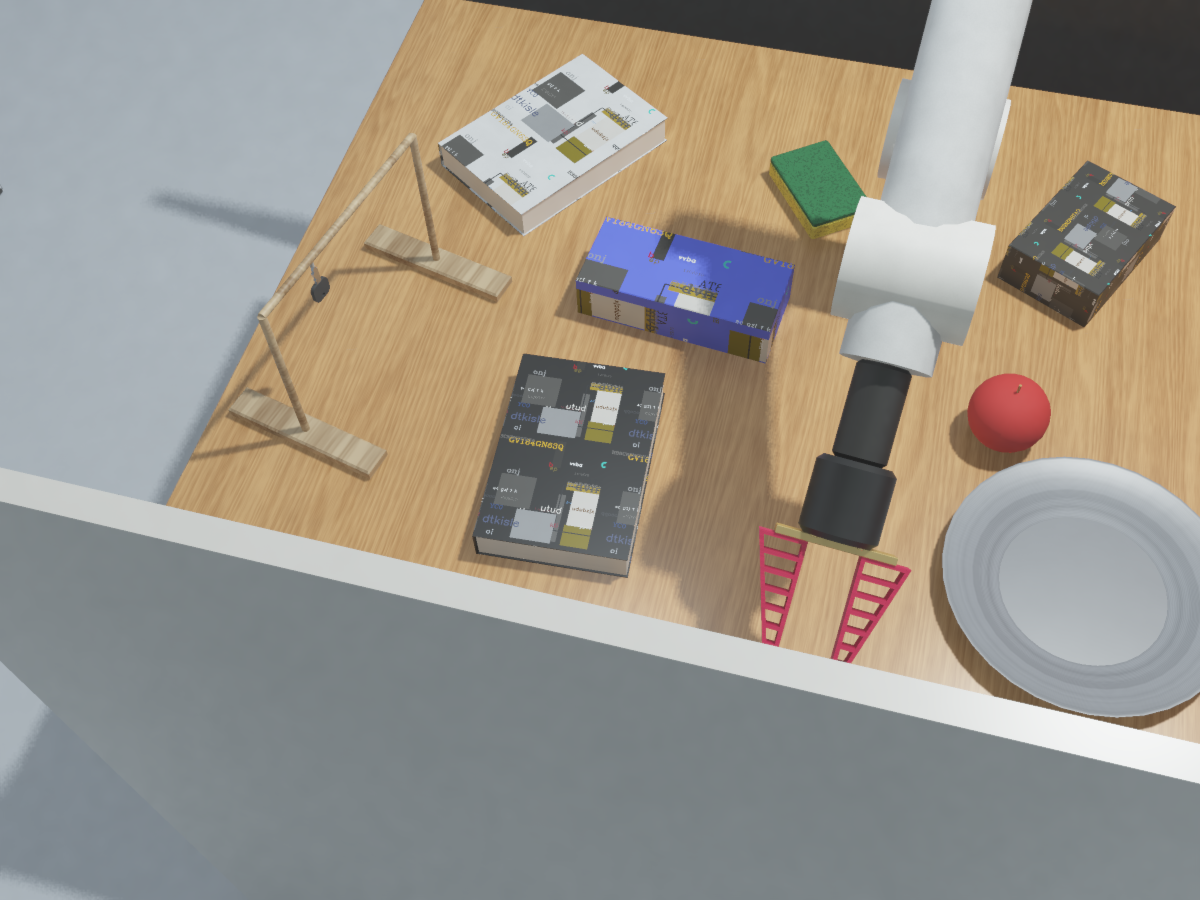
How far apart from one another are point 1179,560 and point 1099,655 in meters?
0.120

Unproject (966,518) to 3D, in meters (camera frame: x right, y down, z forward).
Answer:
(0.322, 0.060, 1.137)

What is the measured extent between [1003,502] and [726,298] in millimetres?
317

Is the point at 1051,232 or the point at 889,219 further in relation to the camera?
the point at 1051,232

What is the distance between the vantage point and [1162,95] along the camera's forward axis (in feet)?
5.023

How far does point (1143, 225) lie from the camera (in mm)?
1274

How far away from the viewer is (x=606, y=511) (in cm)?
113.4

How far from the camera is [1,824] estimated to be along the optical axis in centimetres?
177.2

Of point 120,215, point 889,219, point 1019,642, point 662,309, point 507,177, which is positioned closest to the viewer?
point 889,219

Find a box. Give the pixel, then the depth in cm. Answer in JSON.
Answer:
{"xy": [1085, 242], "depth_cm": 126.4}

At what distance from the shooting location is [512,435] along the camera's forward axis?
46.45 inches

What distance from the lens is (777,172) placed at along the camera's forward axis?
1368mm

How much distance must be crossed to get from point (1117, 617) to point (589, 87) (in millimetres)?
776

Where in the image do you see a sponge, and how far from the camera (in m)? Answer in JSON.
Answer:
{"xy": [817, 188], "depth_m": 1.345}

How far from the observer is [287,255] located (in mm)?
2313

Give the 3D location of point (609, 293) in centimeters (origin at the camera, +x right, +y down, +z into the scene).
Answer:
(0.9, -15.2, 125.2)

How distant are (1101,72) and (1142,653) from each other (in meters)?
0.773

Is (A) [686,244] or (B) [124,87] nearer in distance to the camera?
(A) [686,244]

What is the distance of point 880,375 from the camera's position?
3.010ft
